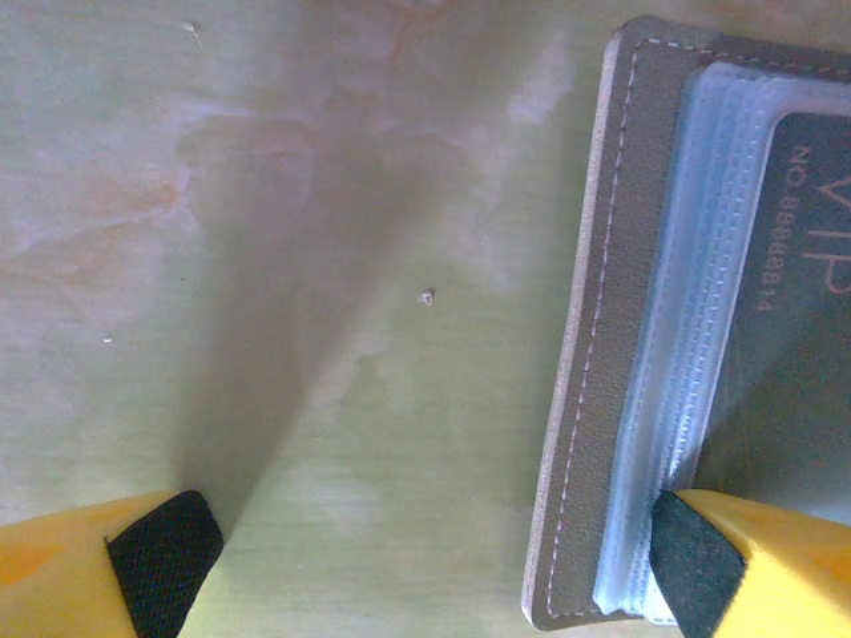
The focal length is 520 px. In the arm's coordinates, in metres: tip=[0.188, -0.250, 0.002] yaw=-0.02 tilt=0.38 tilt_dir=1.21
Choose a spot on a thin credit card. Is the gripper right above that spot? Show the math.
Thin credit card: at (778, 441)
Where the gripper would land: (431, 481)
Gap right in the picture: about 0.055 m
Gap up in the picture: about 0.012 m
Picture right, in the arm's axes = (cos(yaw), sin(yaw)) = (cos(-0.02), sin(-0.02)) = (1.000, -0.020)
Picture up, in the arm's axes = (-sin(yaw), cos(yaw)) = (0.020, 1.000)
Move = gap right * picture right + gap up * picture up = 0.055 * (1.000, -0.020) + 0.012 * (0.020, 1.000) = (0.055, 0.011) m
Goal = tip + move = (0.188, -0.250) + (0.055, 0.011) = (0.243, -0.239) m
Length of the move = sqrt(0.055^2 + 0.011^2) = 0.056 m
Lined up (within 0.02 m)? 0.056 >= 0.02, so no
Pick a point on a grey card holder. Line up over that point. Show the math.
Grey card holder: at (654, 56)
Where the gripper would land: (431, 481)
Gap right in the picture: about 0.036 m
Gap up in the picture: about 0.074 m
Picture right, in the arm's axes = (cos(yaw), sin(yaw)) = (cos(-0.02), sin(-0.02)) = (1.000, -0.020)
Picture up, in the arm's axes = (-sin(yaw), cos(yaw)) = (0.020, 1.000)
Move = gap right * picture right + gap up * picture up = 0.036 * (1.000, -0.020) + 0.074 * (0.020, 1.000) = (0.037, 0.073) m
Goal = tip + move = (0.188, -0.250) + (0.037, 0.073) = (0.225, -0.177) m
Length of the move = sqrt(0.037^2 + 0.073^2) = 0.082 m
Lined up before the move (within 0.02 m)? 0.082 >= 0.02, so no
